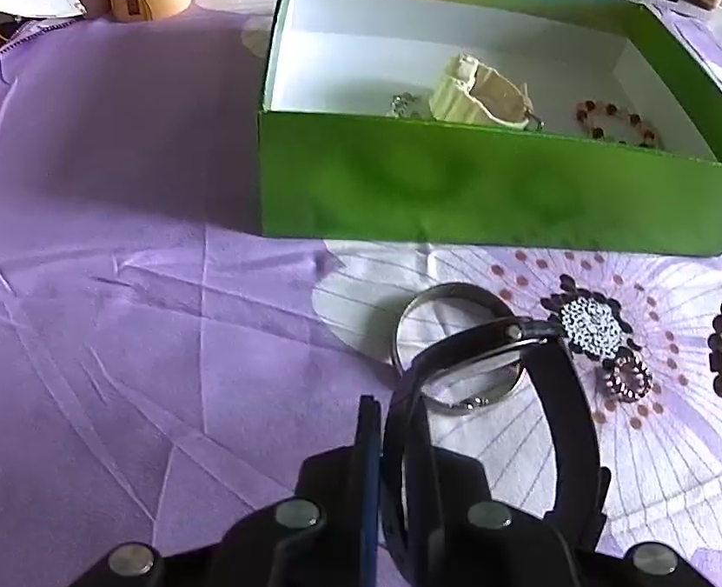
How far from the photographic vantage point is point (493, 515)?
0.259 ft

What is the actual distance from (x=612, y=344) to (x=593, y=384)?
27 mm

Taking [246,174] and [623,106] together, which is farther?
[623,106]

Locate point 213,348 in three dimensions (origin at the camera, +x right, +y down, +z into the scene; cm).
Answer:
(-6.1, 2.3, 21.3)

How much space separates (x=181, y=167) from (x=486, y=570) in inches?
9.98

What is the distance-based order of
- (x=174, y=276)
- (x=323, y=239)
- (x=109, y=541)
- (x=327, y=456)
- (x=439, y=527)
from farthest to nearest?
1. (x=323, y=239)
2. (x=174, y=276)
3. (x=109, y=541)
4. (x=327, y=456)
5. (x=439, y=527)

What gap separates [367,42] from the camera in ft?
1.185

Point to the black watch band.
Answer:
(563, 419)

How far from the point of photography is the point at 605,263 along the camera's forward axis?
0.266m

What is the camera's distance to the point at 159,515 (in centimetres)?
17.3

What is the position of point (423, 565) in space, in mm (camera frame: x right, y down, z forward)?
(9, 41, 72)

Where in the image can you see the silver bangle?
(459, 315)

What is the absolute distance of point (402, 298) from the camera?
24.0 centimetres

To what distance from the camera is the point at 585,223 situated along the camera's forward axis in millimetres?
250

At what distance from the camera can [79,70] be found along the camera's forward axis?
1.033 feet

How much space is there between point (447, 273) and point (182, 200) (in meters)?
0.136

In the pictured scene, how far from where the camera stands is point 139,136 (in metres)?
0.280

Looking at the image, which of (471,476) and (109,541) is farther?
(109,541)

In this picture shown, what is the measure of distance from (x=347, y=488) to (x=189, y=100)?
0.284m
